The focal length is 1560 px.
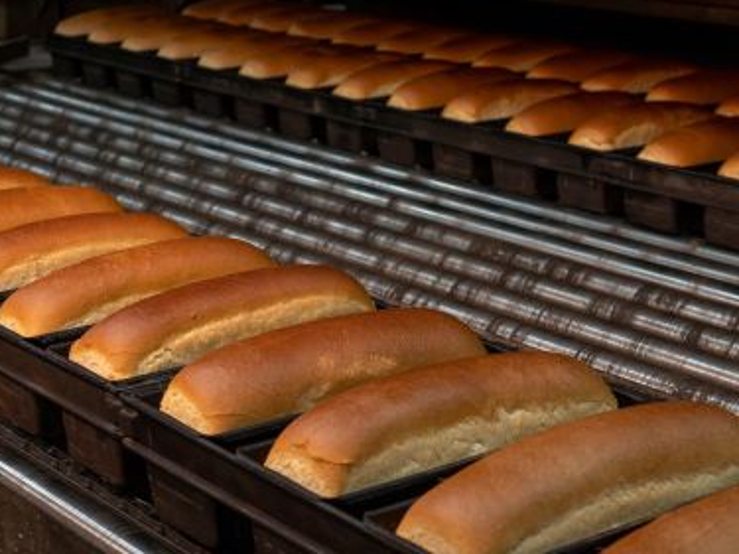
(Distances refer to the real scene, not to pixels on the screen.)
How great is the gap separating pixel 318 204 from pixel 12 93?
164cm

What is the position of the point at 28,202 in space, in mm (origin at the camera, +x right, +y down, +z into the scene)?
(-610, -134, 2790)

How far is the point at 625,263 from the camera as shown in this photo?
3.07 m

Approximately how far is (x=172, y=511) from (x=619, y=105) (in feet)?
6.64

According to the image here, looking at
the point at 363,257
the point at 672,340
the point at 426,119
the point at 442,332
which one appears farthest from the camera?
the point at 426,119

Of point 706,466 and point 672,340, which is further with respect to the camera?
point 672,340

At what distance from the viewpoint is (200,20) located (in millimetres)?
5153

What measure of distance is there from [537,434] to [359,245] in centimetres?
151

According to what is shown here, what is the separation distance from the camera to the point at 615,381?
6.84 feet

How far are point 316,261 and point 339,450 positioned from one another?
1.47m

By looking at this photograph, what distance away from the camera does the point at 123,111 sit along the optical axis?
4562 mm

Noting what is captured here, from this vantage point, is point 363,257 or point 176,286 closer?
point 176,286

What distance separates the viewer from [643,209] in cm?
332

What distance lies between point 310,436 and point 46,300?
2.11ft

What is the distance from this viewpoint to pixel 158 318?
85.0 inches

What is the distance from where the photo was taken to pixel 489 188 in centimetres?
370

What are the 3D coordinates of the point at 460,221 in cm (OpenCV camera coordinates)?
(20, -12, 337)

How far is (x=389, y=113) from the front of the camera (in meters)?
3.93

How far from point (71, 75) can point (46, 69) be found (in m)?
0.21

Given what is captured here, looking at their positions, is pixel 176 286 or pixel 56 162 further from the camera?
pixel 56 162

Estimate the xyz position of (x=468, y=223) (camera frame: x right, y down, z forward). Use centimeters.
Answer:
(21, -11, 336)

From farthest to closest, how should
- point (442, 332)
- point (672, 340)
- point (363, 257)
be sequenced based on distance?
point (363, 257), point (672, 340), point (442, 332)

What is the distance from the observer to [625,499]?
1742 millimetres
